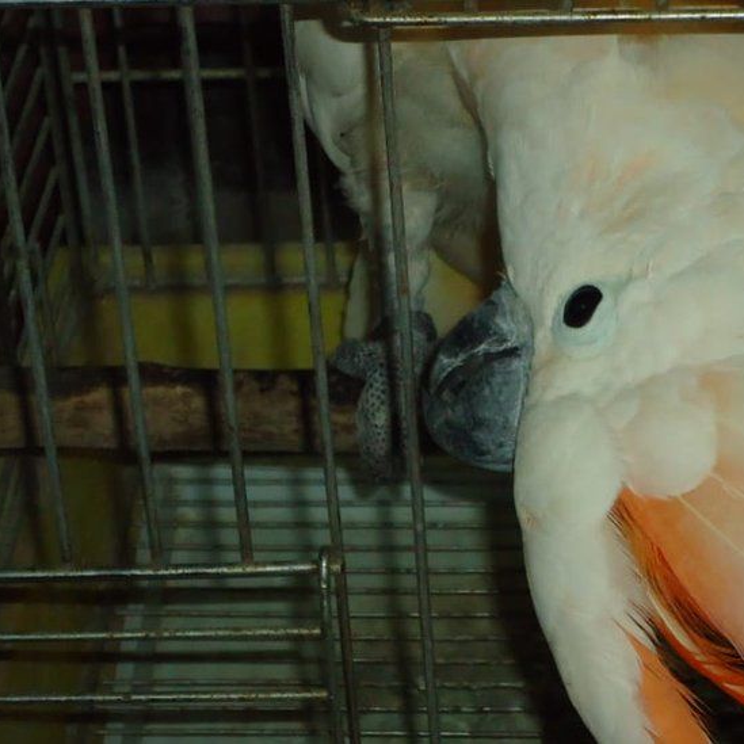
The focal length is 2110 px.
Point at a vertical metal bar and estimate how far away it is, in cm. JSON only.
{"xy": [403, 365], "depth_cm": 55.8}
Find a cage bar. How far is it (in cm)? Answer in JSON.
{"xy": [119, 290], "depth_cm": 58.3}
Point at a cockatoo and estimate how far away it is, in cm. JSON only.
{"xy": [720, 385], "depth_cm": 55.1}
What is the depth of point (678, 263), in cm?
56.9
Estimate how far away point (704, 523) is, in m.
0.541
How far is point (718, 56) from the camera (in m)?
0.613
